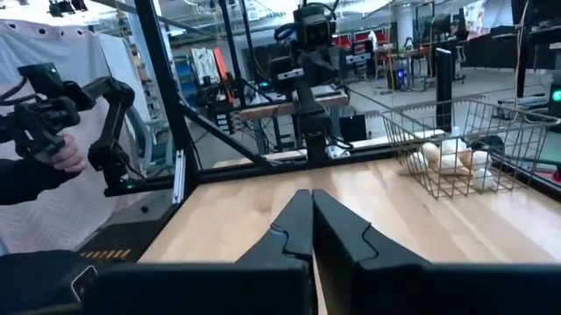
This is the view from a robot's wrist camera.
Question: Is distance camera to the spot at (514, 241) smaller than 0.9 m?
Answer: Yes

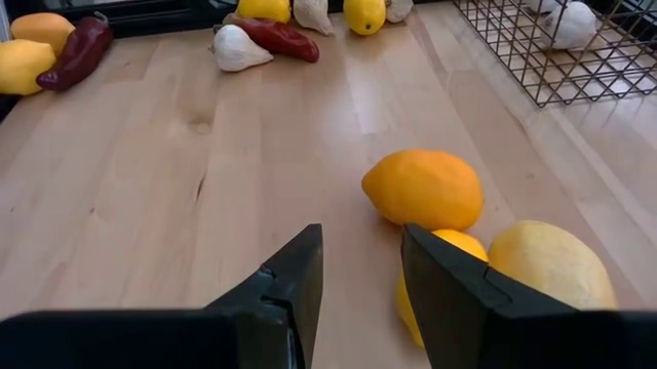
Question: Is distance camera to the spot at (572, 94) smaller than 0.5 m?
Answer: Yes

